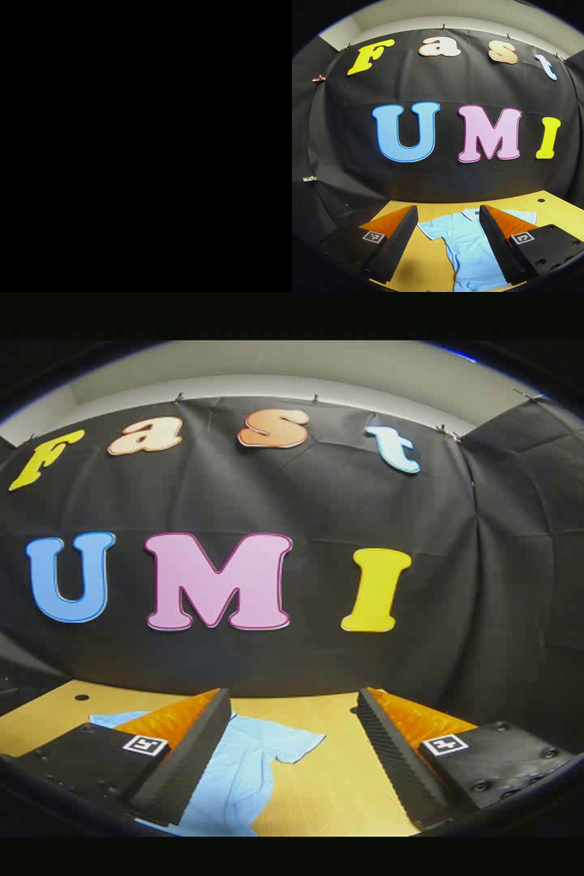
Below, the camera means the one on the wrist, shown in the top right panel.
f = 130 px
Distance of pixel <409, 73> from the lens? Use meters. 0.547 meters.
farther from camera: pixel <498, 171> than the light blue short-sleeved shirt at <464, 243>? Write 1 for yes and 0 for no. 1
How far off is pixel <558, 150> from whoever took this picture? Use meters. 0.604 meters.
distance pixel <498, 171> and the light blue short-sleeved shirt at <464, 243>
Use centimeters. 46.4 centimeters.
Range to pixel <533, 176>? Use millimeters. 644 millimeters.
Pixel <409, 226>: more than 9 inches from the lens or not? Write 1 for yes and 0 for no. 0
